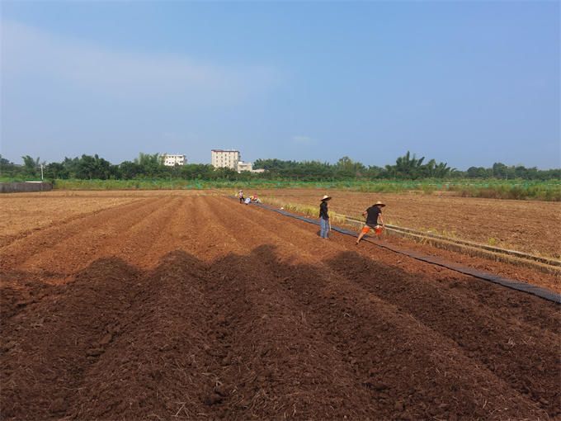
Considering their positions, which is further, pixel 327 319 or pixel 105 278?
pixel 105 278

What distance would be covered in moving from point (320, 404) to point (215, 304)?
3.10 m

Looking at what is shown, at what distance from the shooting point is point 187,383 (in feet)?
11.4

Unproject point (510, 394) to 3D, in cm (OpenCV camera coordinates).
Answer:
(216, 173, 328)

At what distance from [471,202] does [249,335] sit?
29142mm

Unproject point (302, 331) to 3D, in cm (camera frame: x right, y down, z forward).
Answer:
(28, 155, 448)

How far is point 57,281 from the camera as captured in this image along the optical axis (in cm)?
670

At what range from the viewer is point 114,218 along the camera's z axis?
16.3m

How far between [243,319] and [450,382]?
8.95ft

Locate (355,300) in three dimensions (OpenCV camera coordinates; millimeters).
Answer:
(1191, 1425, 5512)

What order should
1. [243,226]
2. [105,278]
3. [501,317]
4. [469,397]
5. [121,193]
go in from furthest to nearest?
1. [121,193]
2. [243,226]
3. [105,278]
4. [501,317]
5. [469,397]

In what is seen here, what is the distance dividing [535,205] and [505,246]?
20172mm

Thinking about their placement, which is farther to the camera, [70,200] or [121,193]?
[121,193]

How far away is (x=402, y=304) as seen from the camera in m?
5.68

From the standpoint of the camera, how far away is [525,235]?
12047 millimetres

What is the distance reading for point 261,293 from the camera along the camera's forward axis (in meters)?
5.77

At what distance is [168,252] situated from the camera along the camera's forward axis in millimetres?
8992

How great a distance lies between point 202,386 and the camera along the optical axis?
3.48 meters

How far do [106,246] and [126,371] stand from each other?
23.4ft

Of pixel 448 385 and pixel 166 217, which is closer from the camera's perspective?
pixel 448 385

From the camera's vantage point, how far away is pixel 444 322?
192 inches

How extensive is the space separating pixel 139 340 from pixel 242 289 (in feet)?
7.31

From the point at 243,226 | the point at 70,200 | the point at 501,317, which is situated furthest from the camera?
the point at 70,200
